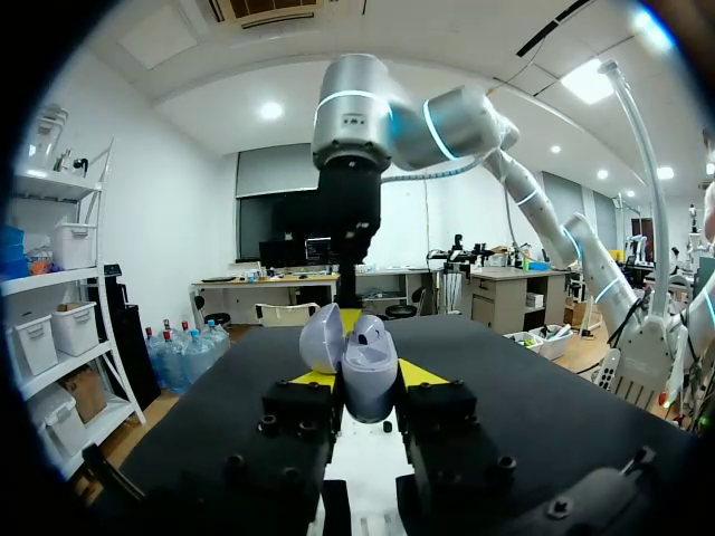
**Question:** Which object, pixel <408, 327> or the case at <362, 362>, has more distance to the camera?
**Answer:** pixel <408, 327>

**Question:** Quick one: depth of pixel <370, 430> (metres)? Roughly is fine.
**Answer:** around 0.24 meters

**Question:** depth from camera for pixel <412, 77>
Use metres. Roughly is fine.
**Answer:** around 1.48 meters

